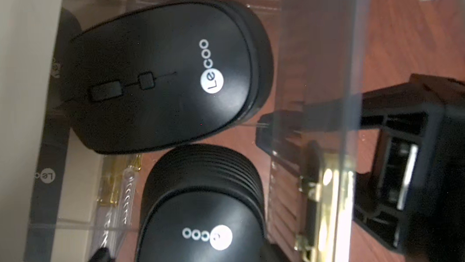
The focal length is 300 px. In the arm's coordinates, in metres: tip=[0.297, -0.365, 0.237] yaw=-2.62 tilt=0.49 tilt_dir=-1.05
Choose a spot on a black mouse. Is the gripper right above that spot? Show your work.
Black mouse: at (168, 72)
Going straight down, the gripper lands at: (190, 221)
Error right in the picture ~ -0.010 m
Error up in the picture ~ 0.057 m
Picture right, in the arm's axes = (cos(yaw), sin(yaw)) = (cos(-2.62), sin(-2.62)) = (-0.867, -0.498)
Picture up, in the arm's axes = (-sin(yaw), cos(yaw)) = (0.498, -0.867)
Move = error right * picture right + error up * picture up = -0.010 * (-0.867, -0.498) + 0.057 * (0.498, -0.867) = (0.037, -0.044) m
Target = tip + move = (0.297, -0.365) + (0.037, -0.044) = (0.334, -0.409) m
Distance to move = sqrt(0.037**2 + (-0.044)**2) = 0.057 m
Lined up (within 0.02 m)? 0.057 >= 0.02, so no
